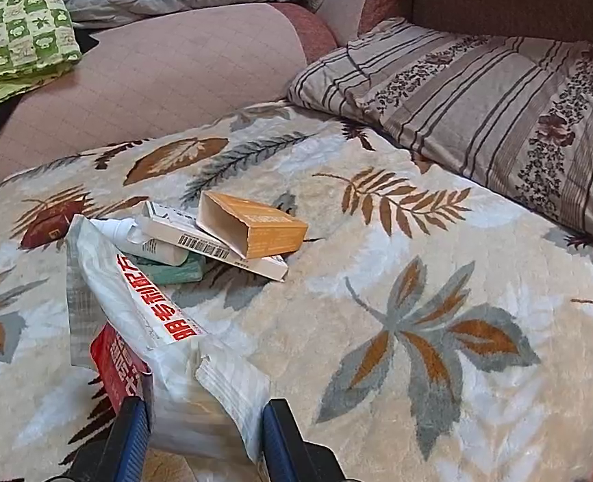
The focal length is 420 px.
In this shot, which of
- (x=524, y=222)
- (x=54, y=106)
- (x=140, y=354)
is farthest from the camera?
(x=54, y=106)

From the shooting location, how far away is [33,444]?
0.185 meters

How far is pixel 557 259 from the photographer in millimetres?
334

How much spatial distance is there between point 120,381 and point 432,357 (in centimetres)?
19.5

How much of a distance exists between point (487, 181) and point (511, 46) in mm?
325

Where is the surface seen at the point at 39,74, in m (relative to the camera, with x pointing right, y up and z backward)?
(-0.398, 0.292, -0.560)

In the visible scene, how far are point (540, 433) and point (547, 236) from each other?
0.222 meters

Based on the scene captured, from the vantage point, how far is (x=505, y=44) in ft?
1.995

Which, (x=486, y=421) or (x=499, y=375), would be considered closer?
(x=486, y=421)

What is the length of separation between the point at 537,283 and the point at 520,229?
3.49 inches

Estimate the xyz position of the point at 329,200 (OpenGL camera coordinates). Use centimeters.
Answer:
(3.4, 4.1, -42.3)

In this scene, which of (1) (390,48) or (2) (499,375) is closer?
(2) (499,375)

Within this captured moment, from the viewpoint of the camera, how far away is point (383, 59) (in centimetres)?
66.6

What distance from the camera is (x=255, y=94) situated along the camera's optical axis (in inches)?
29.07

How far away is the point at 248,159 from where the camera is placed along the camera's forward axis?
52.4cm

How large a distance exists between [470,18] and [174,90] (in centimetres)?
57.2

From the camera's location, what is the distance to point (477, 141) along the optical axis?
48.4 cm

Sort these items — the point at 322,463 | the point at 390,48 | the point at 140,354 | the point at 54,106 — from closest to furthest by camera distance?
the point at 322,463 → the point at 140,354 → the point at 54,106 → the point at 390,48

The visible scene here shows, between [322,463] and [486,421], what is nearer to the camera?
[322,463]

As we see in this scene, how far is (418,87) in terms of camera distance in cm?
58.8

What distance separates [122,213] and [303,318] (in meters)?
0.237

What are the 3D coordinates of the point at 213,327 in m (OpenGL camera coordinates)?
(-0.057, -0.059, -0.281)

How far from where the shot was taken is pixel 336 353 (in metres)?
0.257
